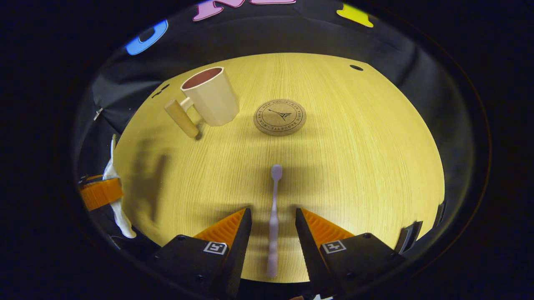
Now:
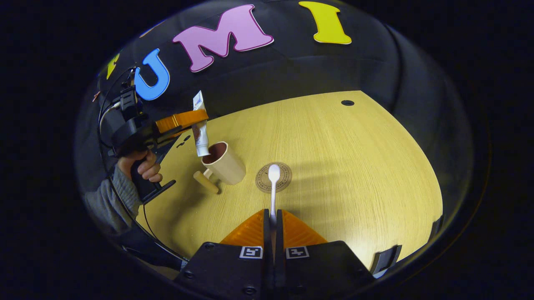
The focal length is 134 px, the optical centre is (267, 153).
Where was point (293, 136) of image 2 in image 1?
[301, 80]
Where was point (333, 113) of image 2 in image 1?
[344, 71]
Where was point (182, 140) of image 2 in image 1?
[160, 89]
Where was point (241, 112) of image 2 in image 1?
[234, 59]
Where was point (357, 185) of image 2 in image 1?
[382, 139]
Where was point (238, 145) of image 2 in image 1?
[230, 85]
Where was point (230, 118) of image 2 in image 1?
[220, 65]
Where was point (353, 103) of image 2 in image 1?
[361, 69]
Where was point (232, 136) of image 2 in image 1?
hidden
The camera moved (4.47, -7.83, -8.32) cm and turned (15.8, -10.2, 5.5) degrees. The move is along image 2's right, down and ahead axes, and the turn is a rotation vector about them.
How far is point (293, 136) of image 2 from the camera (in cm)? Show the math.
Match in image 1: (301, 80)
Lens distortion: too large to triangulate
Estimated depth ≈ 40.0 cm
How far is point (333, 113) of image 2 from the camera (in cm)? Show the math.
Match in image 1: (344, 71)
Lens distortion: too large to triangulate
Estimated depth ≈ 41.3 cm
